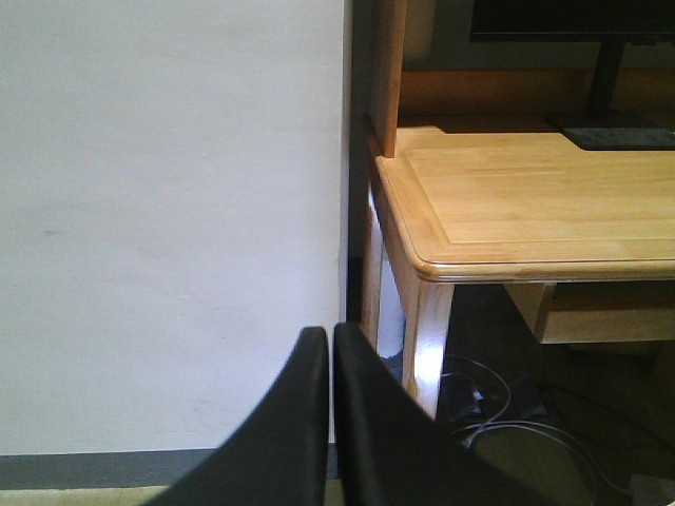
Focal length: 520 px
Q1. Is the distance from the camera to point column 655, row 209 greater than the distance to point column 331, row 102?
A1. nope

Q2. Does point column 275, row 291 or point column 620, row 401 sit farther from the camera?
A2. point column 620, row 401

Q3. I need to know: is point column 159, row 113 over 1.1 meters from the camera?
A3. nope

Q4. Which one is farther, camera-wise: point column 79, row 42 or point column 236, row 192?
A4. point column 236, row 192

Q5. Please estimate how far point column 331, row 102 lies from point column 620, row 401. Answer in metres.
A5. around 1.012 meters

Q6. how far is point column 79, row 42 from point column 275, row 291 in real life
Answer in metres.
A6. around 0.460 meters

